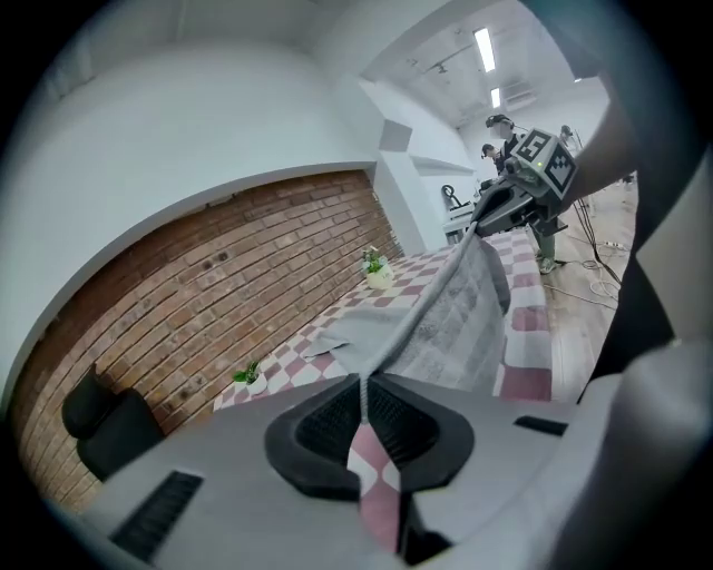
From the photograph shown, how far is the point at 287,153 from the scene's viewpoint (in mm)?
626

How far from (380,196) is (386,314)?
100.5cm

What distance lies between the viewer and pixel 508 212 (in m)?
0.185

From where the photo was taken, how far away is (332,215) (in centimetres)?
91.6

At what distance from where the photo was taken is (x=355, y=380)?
95 mm

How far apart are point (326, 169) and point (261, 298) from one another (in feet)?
2.520

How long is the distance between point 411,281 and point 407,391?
0.594 metres

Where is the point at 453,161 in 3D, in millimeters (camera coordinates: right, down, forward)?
(1654, -2217, 2312)

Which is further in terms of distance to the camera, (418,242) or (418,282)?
(418,242)

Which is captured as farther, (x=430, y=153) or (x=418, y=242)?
(x=430, y=153)

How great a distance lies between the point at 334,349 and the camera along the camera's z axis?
0.458 metres

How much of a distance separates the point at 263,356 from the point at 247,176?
2.437 ft

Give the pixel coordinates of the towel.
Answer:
(440, 317)

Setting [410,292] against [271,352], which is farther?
[271,352]

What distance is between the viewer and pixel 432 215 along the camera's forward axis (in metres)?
1.256

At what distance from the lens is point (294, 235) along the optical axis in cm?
76.9

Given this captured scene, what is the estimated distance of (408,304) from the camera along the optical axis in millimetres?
492

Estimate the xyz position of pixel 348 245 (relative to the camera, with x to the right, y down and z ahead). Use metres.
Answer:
(-0.067, -0.248, 0.963)
